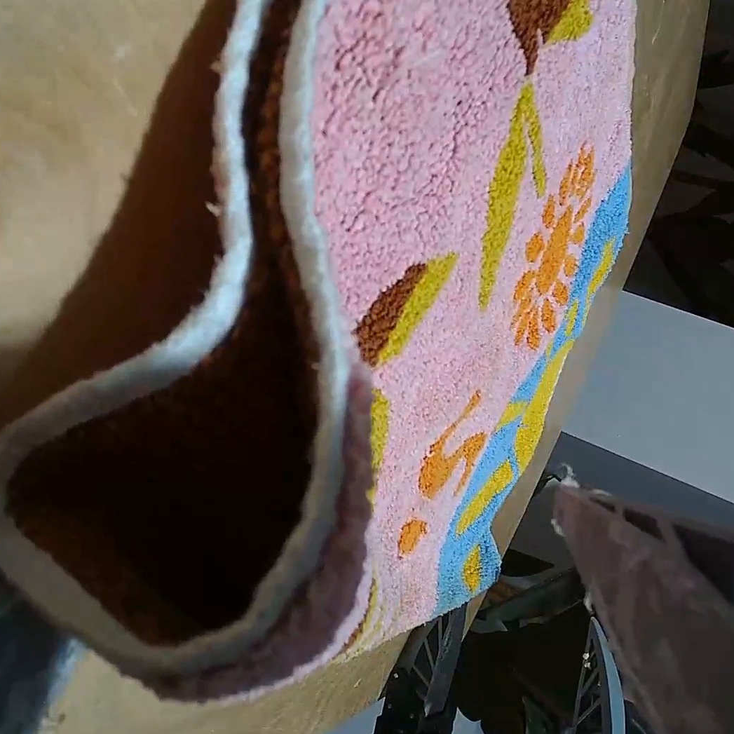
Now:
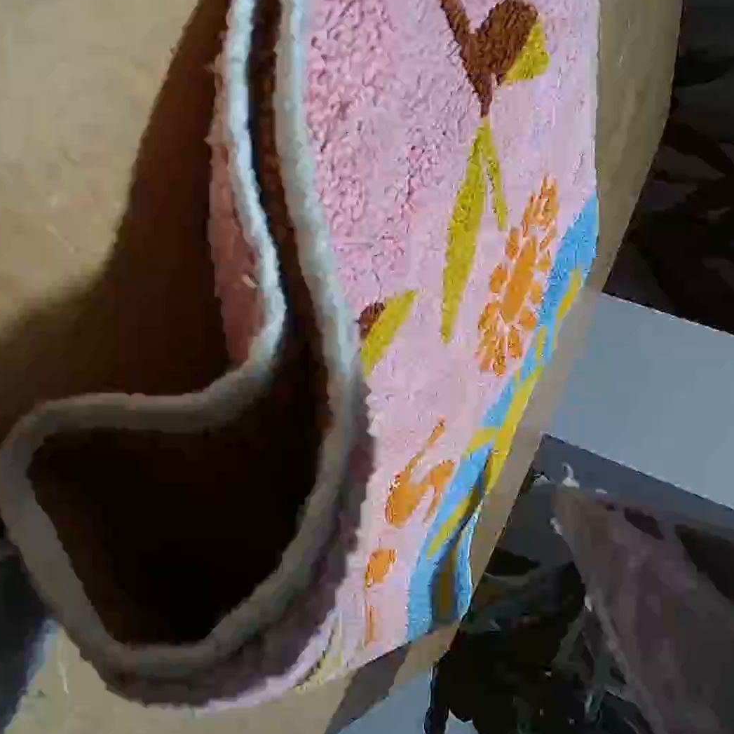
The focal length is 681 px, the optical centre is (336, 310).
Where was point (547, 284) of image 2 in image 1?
[580, 257]
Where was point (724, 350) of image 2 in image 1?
out of view
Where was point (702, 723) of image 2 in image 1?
on the gripper
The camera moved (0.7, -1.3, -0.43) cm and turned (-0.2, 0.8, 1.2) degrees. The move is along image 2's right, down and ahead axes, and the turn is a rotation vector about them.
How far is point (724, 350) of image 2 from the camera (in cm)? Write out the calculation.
Match in image 1: out of view, so can't triangulate
Estimated depth ≈ 81.9 cm
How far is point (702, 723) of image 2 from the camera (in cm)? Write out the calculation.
Match in image 1: it moves with the camera, so can't triangulate
Estimated depth ≈ 7.3 cm
